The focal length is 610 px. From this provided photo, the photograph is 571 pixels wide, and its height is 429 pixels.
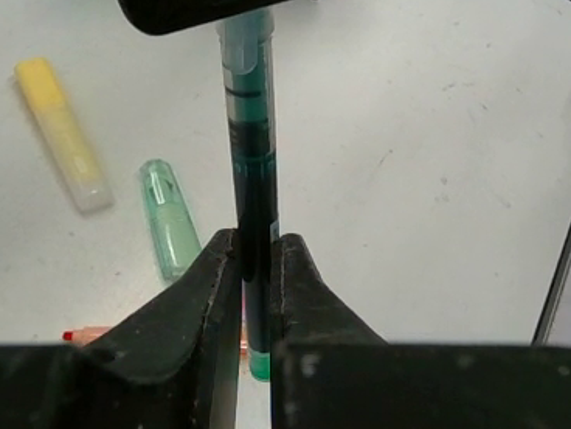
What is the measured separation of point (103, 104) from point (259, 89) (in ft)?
1.115

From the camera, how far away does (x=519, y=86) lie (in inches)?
22.20

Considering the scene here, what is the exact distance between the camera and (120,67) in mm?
448

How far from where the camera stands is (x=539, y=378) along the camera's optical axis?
0.109ft

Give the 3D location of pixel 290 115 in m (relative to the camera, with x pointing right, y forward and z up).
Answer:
(0.004, 0.470, 0.077)

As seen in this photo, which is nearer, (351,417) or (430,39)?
(351,417)

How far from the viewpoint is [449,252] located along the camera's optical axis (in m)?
0.449

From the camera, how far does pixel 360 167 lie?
46.5 cm

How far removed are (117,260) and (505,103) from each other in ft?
1.211

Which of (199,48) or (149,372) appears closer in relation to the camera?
(149,372)

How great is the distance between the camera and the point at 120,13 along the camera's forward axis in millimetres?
472

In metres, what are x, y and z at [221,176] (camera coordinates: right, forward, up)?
(-0.045, 0.427, 0.027)

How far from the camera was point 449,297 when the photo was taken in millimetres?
430

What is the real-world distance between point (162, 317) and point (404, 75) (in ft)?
1.553

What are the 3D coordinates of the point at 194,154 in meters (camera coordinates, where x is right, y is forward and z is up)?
(-0.064, 0.429, 0.042)

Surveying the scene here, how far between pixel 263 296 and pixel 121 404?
0.317 ft

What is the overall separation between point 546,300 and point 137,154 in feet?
1.045

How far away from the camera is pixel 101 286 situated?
0.366m

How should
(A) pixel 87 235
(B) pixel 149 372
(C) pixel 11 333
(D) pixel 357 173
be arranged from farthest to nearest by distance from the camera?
1. (D) pixel 357 173
2. (A) pixel 87 235
3. (C) pixel 11 333
4. (B) pixel 149 372

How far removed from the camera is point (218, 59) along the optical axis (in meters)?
0.477

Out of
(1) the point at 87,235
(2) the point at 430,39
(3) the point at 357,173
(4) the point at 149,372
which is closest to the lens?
(4) the point at 149,372

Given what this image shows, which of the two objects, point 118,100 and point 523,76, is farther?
point 523,76

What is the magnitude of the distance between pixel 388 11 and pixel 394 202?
211mm
